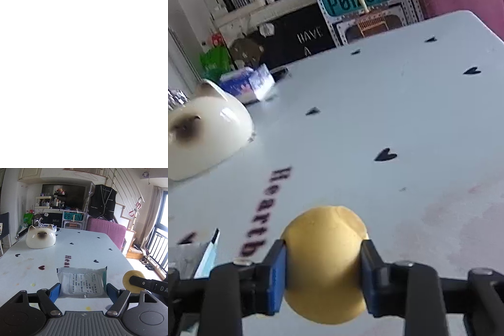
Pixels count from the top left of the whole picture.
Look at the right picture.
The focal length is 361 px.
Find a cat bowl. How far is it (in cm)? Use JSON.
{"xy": [200, 138], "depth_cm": 51.0}
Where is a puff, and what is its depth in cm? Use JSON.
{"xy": [323, 273], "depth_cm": 12.4}
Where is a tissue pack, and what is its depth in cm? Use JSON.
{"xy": [248, 79], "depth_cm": 70.3}
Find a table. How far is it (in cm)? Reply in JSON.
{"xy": [486, 162], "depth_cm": 30.9}
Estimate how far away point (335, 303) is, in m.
0.12
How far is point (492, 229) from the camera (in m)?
0.25
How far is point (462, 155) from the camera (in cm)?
33.4
